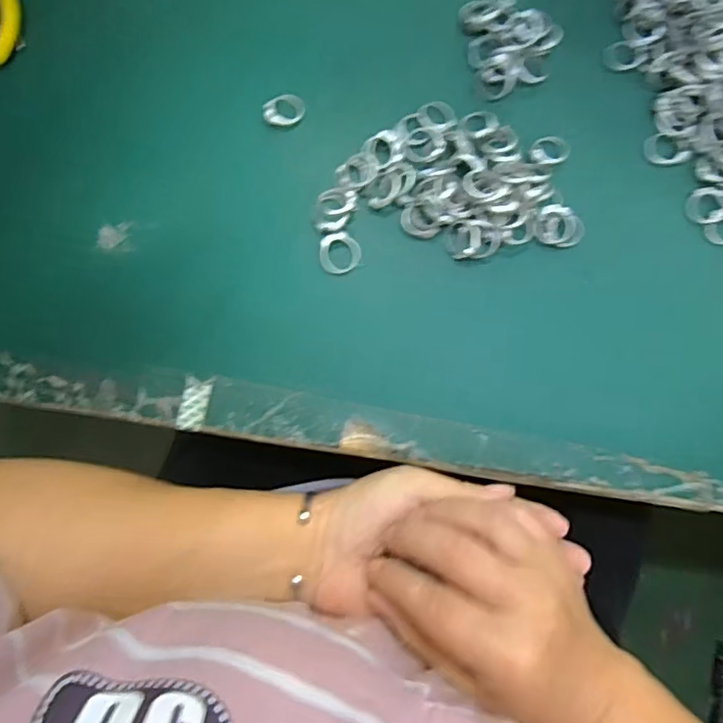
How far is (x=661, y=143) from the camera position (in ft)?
1.079

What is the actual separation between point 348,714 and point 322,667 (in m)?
0.018

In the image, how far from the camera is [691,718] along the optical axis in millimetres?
289

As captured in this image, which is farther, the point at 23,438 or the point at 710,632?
the point at 710,632

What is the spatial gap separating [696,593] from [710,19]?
0.935m

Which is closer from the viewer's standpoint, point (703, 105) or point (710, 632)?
point (703, 105)

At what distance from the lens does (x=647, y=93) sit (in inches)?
13.11

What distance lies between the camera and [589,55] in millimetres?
340

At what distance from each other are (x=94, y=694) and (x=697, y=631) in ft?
3.432

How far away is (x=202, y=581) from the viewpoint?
0.286m

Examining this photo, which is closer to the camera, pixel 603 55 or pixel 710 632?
pixel 603 55

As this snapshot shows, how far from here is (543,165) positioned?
12.85 inches

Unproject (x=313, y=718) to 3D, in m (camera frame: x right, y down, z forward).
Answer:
(-0.016, 0.117, 0.203)

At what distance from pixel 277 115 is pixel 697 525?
3.178 feet

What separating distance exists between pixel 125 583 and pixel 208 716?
10.8cm

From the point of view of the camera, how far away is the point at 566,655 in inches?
10.57

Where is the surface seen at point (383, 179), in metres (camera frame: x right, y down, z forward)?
(0.013, -0.108, 0.325)

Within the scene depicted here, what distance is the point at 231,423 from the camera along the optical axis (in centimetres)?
31.0

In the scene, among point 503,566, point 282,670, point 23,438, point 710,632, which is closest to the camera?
point 282,670

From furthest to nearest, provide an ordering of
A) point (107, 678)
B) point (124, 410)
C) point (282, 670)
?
point (124, 410) → point (282, 670) → point (107, 678)

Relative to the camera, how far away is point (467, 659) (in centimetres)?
25.8

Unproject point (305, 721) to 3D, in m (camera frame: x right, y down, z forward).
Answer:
(-0.018, 0.117, 0.201)

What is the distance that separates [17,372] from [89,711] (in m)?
0.199
